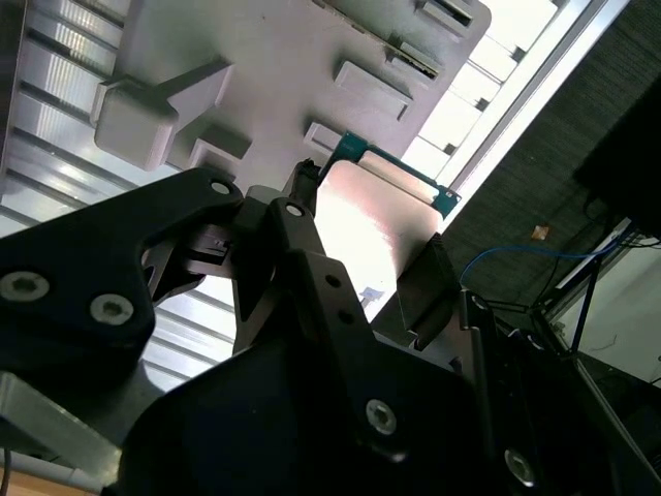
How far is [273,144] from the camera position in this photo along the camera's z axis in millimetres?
316

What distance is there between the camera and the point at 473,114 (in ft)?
1.01

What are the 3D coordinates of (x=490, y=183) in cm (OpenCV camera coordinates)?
(46.9, -18.2, 118.9)

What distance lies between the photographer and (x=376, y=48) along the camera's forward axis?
0.917 ft

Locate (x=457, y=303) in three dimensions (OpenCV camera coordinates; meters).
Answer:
(0.038, 0.017, 0.123)

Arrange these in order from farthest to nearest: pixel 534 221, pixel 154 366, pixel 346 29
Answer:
pixel 534 221 > pixel 154 366 > pixel 346 29

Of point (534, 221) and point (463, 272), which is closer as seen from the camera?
point (534, 221)

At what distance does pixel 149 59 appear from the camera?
288 mm

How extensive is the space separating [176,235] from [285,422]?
5.1cm

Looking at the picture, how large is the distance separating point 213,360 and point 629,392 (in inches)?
67.34

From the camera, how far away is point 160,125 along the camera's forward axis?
0.17 meters

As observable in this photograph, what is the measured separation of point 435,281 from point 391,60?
18.3 cm

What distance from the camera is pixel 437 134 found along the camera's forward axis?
31.6cm

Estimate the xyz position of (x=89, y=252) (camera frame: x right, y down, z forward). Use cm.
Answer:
(-4.3, 0.1, 7.3)

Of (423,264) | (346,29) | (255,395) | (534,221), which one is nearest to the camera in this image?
(255,395)

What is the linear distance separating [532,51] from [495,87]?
1.28 inches

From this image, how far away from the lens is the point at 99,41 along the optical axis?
0.947 ft

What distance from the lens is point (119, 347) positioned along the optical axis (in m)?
0.06

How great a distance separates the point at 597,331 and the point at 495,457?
148.6 cm

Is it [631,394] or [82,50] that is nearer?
[82,50]

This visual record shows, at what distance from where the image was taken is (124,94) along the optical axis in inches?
6.66

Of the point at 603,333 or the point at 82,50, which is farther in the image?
the point at 603,333

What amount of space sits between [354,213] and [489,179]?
114.3 cm
